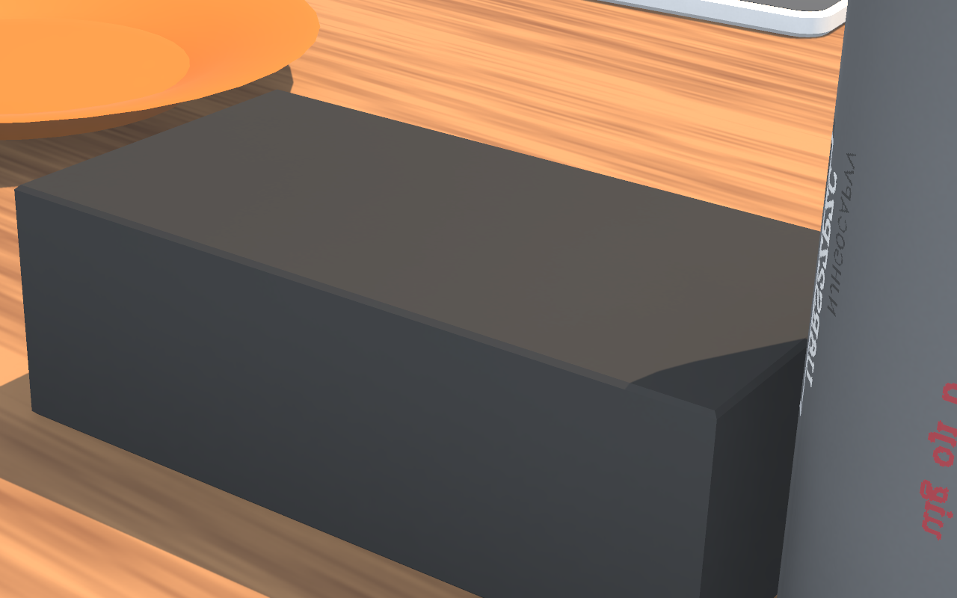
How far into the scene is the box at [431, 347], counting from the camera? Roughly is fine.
267 mm.
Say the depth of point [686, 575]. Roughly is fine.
254 mm.
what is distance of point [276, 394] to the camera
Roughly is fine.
289 mm.
